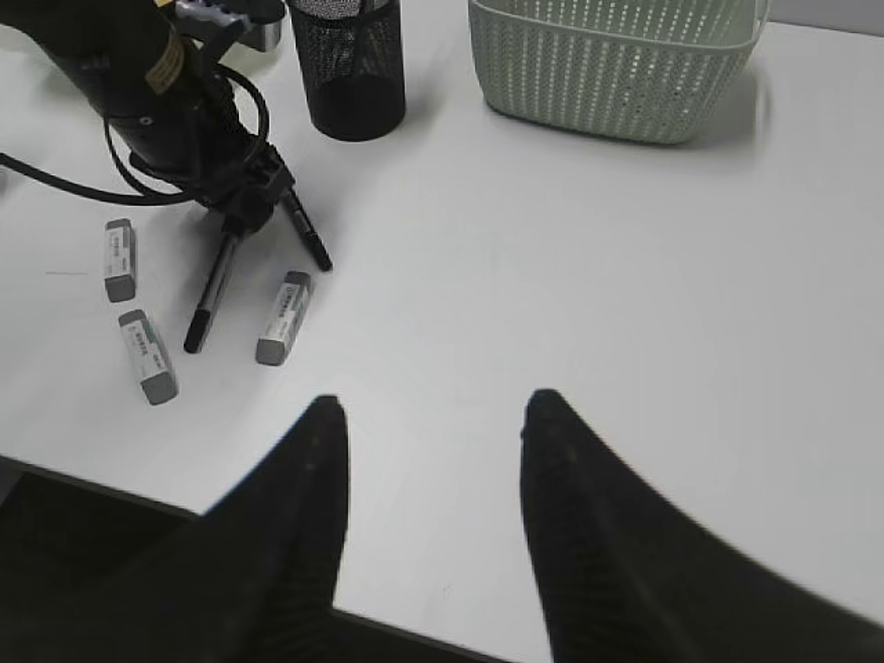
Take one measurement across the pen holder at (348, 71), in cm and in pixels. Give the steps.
Actual size ≈ 7.1 cm
Opposite edges: (302, 72), (403, 65)
Size in pixels = sqrt((403 - 302)^2 + (72 - 65)^2) = 101 px
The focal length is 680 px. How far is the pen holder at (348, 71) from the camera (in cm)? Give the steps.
Depth = focal length * actual size / size in pixels = 680 * 7.1 / 101 = 47.8 cm
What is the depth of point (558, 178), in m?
0.478
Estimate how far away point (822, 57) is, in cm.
56.3
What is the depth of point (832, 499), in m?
0.335
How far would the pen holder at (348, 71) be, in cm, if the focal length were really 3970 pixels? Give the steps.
Depth = focal length * actual size / size in pixels = 3970 * 7.1 / 101 = 279.1 cm
